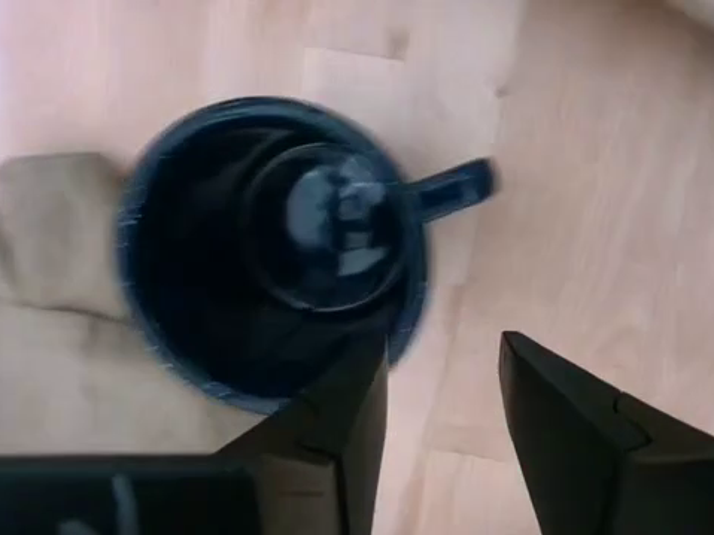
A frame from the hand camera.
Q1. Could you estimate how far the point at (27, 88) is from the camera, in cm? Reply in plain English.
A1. Looking through the camera, the point at (27, 88) is about 24.2 centimetres away.

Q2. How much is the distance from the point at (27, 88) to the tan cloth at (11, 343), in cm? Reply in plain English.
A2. The distance of the point at (27, 88) from the tan cloth at (11, 343) is about 12.0 centimetres.

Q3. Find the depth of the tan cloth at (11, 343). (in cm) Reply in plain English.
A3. The distance between the lens and the tan cloth at (11, 343) is 23.8 centimetres.

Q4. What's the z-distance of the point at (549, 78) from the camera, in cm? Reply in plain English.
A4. The point at (549, 78) is at a depth of 20.7 centimetres.

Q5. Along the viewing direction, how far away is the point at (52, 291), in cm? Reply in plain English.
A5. The depth of the point at (52, 291) is 23.1 centimetres.

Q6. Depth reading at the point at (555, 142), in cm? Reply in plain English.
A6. The point at (555, 142) is at a depth of 21.3 centimetres.

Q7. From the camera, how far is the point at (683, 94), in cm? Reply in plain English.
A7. The point at (683, 94) sits 20.0 centimetres from the camera.

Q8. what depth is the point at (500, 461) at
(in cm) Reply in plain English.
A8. The point at (500, 461) appears at a camera distance of 24.9 centimetres.

